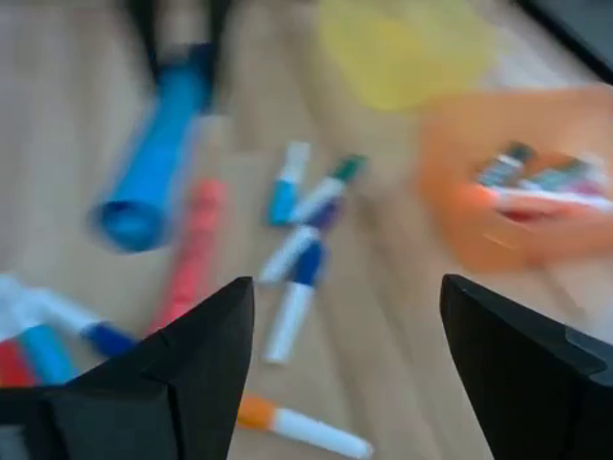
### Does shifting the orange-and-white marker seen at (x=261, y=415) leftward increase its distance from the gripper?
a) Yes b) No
a)

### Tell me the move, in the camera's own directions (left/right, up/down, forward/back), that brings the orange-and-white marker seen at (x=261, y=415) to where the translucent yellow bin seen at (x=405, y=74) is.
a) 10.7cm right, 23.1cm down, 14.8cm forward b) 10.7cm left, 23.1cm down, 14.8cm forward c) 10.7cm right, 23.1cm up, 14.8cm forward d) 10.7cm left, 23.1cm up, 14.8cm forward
c)

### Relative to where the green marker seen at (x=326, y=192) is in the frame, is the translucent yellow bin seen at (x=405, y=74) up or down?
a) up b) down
a)

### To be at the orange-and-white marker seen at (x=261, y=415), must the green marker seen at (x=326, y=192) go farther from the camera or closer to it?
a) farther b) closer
b)

